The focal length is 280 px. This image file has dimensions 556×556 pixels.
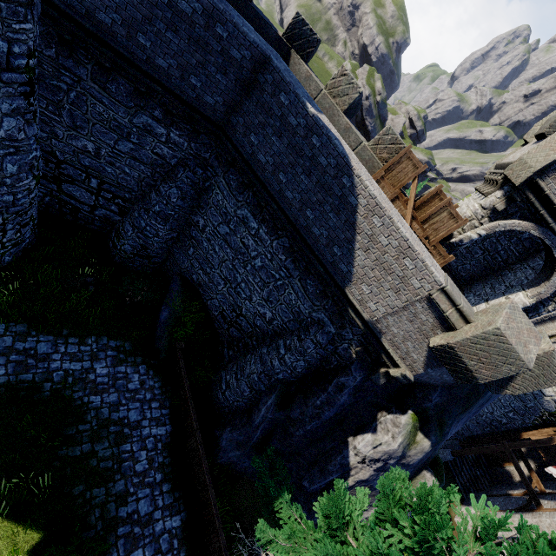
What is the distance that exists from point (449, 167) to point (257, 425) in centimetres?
8258

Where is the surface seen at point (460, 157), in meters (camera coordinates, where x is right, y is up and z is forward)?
(50.82, 33.60, 77.62)

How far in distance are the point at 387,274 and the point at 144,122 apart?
9619 millimetres

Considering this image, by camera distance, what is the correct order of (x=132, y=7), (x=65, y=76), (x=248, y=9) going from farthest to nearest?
(x=248, y=9) > (x=65, y=76) > (x=132, y=7)

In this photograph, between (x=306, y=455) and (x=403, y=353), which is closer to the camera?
(x=403, y=353)

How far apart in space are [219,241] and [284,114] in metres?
5.60

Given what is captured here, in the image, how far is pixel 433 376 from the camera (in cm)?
937

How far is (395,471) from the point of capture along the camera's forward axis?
6.80m

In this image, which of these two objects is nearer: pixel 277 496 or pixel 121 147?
pixel 277 496

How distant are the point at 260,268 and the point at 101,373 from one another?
7.15 meters

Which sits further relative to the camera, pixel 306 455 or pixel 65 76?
pixel 306 455

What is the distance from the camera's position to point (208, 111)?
9.09 metres

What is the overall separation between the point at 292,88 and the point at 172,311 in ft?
32.7

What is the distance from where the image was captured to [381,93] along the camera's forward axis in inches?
2188

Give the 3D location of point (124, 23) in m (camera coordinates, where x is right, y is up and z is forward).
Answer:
(-4.02, 6.68, 7.29)

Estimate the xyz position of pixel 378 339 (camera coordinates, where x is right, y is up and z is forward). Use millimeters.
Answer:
(3322, -2028, 9203)

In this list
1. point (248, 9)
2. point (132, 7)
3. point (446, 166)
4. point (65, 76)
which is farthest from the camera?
point (446, 166)

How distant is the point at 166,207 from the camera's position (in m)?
11.5

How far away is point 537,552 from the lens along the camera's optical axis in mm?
4562

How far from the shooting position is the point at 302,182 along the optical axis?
8.75 metres

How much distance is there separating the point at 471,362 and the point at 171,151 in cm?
1201

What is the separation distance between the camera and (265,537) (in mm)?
6590

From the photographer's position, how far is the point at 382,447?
10180 mm
